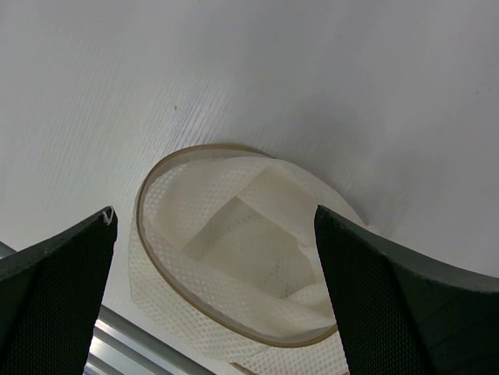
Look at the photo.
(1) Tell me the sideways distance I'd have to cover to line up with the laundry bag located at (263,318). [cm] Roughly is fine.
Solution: Right 3 cm.
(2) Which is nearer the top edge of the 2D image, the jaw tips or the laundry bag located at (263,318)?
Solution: The jaw tips.
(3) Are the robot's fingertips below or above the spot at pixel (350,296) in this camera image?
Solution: Above.
